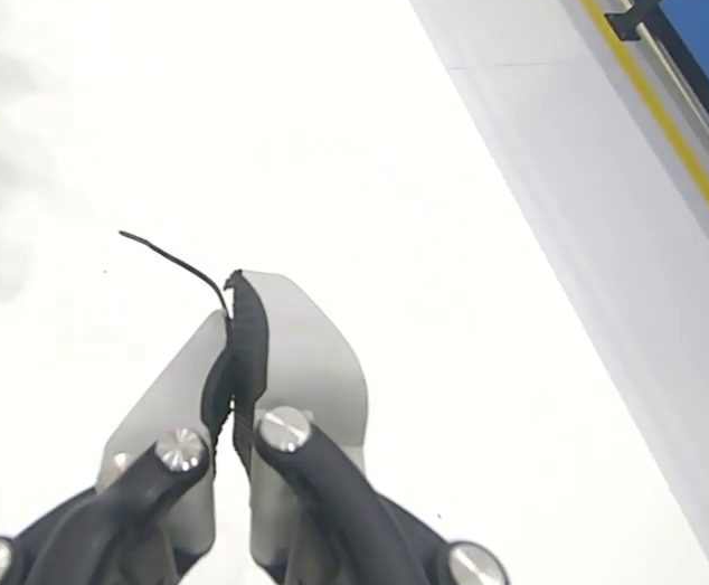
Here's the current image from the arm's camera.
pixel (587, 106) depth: 74.9 in
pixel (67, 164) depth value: 11.9 in
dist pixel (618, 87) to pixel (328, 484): 89.1 in
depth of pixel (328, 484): 3.0 in
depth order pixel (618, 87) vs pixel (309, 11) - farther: pixel (618, 87)
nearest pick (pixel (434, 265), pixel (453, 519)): pixel (453, 519)
